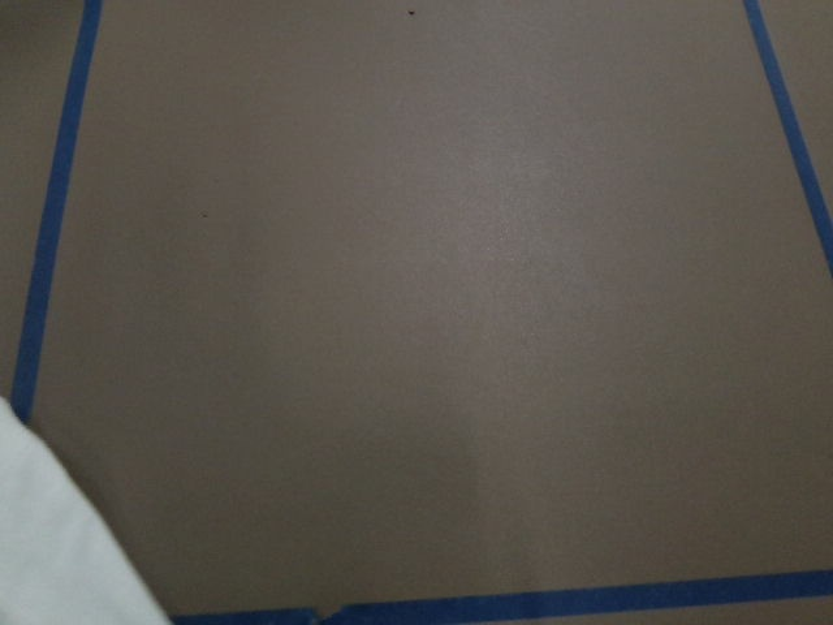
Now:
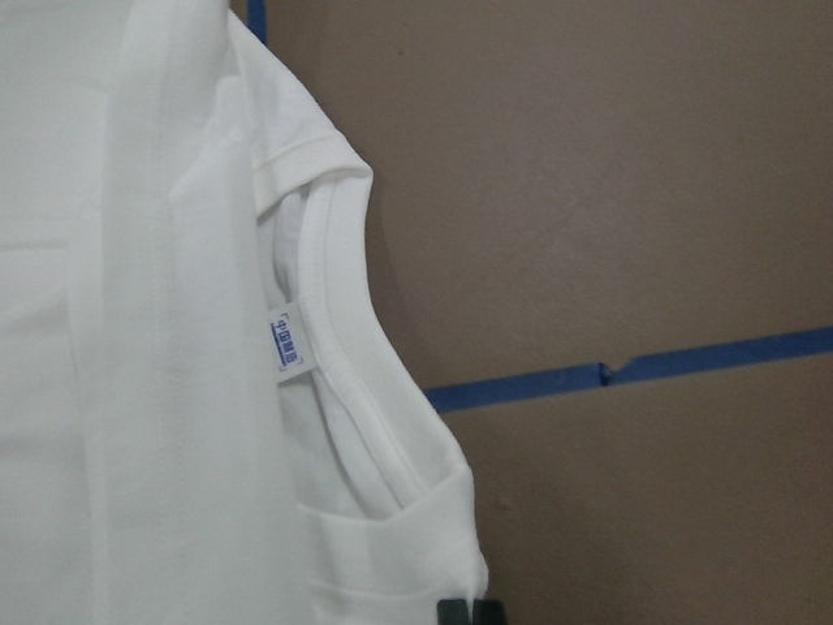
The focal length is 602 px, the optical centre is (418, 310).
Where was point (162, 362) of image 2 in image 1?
out of view
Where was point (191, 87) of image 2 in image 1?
out of view
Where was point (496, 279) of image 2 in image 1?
[235, 501]
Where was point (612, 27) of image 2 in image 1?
[422, 219]
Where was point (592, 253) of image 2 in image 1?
[334, 483]
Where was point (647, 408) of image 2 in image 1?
out of view
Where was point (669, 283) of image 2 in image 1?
[397, 526]
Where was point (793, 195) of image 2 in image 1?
[537, 443]
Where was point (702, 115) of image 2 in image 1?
[479, 337]
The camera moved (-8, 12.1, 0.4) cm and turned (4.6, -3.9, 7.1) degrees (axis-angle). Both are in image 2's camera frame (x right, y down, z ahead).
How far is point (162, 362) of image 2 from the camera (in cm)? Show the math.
Match in image 1: out of view, so can't triangulate
Depth by eye ≈ 21.1 cm
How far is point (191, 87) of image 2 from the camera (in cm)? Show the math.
Match in image 1: out of view, so can't triangulate
Depth by eye ≈ 25.9 cm
